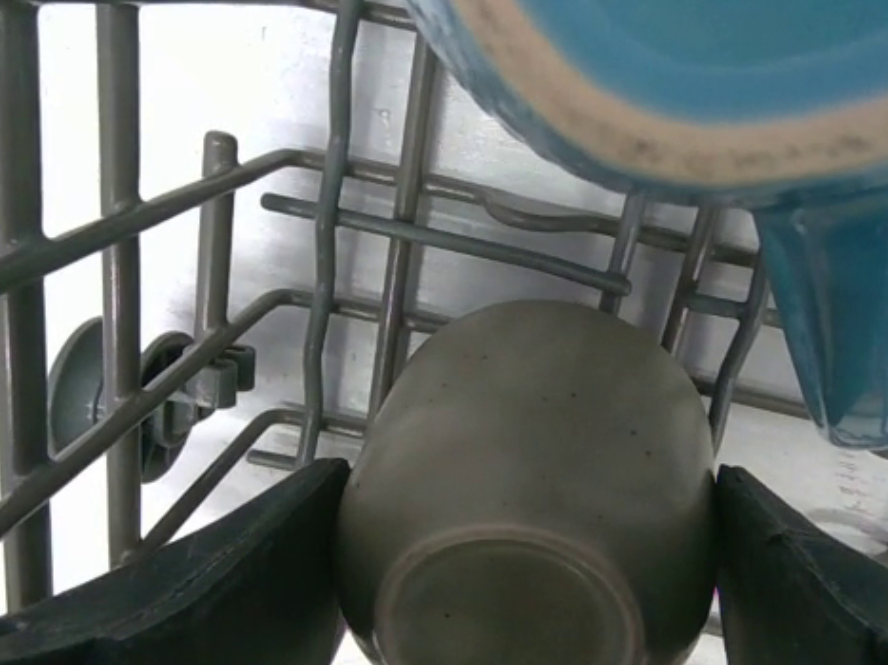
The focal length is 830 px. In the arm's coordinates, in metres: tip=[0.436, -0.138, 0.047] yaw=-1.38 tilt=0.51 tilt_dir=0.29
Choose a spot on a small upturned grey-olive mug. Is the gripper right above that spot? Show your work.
Small upturned grey-olive mug: pixel (520, 510)
Where the gripper would land: (532, 479)
Error right in the picture: about 0.003 m
Error up in the picture: about 0.015 m, ignoring height (the point only appears below the landing spot because of the viewpoint)
Picture right, in the arm's axes = (cos(yaw), sin(yaw)) = (cos(-1.38), sin(-1.38)) = (0.190, -0.982)
Picture up, in the arm's axes = (-sin(yaw), cos(yaw)) = (0.982, 0.190)
Move = error right * picture right + error up * picture up = 0.003 * (0.190, -0.982) + 0.015 * (0.982, 0.190) = (0.015, 0.000) m
Goal = tip + move = (0.436, -0.138) + (0.015, 0.000) = (0.451, -0.138) m
Length of the move = sqrt(0.015^2 + 0.000^2) = 0.015 m
Lined up (within 0.02 m)? 0.015 < 0.02, so yes
